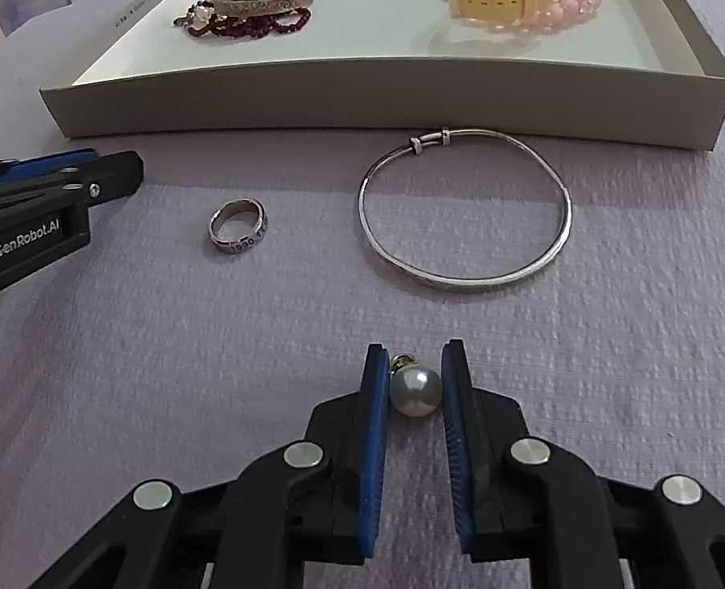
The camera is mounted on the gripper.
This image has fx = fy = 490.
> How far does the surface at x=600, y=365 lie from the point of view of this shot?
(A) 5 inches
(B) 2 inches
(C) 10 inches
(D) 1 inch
(A)
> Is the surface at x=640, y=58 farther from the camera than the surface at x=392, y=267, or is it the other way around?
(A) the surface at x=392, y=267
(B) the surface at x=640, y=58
(B)
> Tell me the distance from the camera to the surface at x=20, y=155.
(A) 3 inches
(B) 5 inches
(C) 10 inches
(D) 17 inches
(C)
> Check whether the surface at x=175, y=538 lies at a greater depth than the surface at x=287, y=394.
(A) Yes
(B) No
(B)
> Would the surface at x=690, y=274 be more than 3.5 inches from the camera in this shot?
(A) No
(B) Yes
(B)
